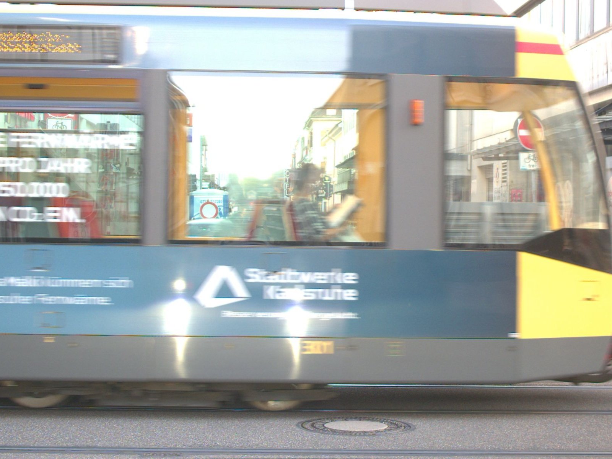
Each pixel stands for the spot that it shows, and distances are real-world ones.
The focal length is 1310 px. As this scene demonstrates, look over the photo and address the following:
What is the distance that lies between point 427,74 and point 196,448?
318 cm

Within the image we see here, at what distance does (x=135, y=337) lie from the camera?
30.9ft

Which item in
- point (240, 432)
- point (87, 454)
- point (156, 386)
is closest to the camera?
point (87, 454)

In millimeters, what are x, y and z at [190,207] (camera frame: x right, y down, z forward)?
(-834, -158, 9432)

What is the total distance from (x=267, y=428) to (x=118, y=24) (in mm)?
3074

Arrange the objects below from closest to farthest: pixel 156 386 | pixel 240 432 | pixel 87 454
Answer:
pixel 87 454 → pixel 240 432 → pixel 156 386

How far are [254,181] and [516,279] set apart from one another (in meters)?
2.05

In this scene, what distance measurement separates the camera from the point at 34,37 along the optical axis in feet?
31.0

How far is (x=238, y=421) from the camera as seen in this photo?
9511 millimetres

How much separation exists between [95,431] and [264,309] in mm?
1486

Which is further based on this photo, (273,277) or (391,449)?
(273,277)

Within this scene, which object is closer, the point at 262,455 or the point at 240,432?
the point at 262,455

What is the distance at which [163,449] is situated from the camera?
8.58 metres

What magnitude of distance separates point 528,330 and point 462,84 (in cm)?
186

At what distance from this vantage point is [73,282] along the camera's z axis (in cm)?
940

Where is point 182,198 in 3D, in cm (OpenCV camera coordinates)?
(-89, -22, 943)

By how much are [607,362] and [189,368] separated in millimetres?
3116

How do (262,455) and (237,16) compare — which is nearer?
(262,455)

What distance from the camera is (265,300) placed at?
946 centimetres

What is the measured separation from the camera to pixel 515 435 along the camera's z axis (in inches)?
362

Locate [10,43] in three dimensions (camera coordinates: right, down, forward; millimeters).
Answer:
(-2136, -1337, 9443)

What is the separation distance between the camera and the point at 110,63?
9.44 m

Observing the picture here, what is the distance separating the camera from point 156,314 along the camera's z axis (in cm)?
944
